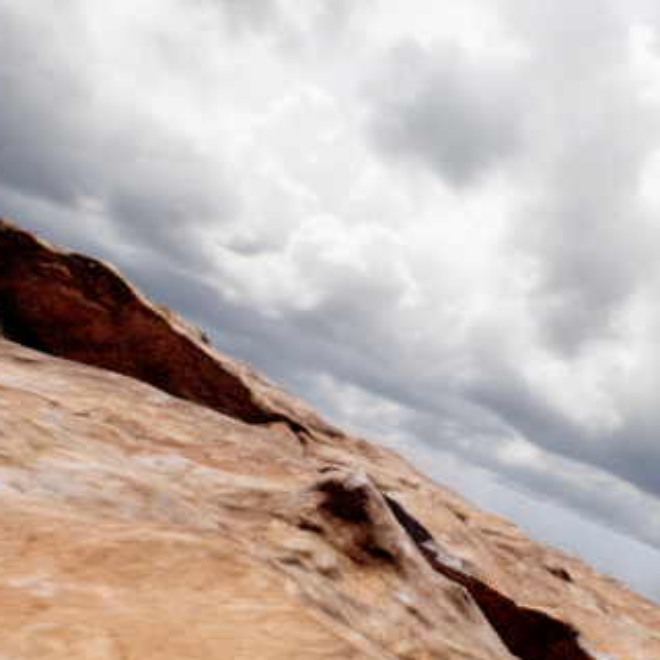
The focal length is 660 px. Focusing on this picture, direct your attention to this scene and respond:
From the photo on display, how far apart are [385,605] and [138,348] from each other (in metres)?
35.4

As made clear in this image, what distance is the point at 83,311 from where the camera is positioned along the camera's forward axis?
168 feet

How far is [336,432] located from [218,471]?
110 ft

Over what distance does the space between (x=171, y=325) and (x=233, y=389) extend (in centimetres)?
670

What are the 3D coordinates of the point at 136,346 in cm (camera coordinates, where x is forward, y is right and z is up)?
(5068, -1352, -174)

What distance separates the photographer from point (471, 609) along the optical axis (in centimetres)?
2381

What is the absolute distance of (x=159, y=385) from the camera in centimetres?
5020

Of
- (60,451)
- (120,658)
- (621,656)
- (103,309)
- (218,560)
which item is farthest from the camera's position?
(103,309)

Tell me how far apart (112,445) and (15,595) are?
18749 millimetres

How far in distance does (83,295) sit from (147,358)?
6.39m

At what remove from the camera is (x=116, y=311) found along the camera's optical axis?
169 ft

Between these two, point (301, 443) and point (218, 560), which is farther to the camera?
point (301, 443)

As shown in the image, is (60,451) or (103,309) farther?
(103,309)

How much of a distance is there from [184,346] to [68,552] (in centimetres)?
4250

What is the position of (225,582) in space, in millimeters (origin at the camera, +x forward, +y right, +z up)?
(10596, -1691, -4184)

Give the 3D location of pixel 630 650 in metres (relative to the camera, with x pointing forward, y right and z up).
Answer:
(31.08, 16.06, -17.21)

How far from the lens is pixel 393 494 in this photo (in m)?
35.7

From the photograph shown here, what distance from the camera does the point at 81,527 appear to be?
11.3 m

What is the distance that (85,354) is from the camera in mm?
49705

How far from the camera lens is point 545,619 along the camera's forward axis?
27.8 meters

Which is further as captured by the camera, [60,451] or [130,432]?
[130,432]

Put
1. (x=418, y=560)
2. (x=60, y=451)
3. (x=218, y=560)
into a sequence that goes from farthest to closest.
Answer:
1. (x=418, y=560)
2. (x=60, y=451)
3. (x=218, y=560)

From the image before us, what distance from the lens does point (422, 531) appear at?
3177 centimetres
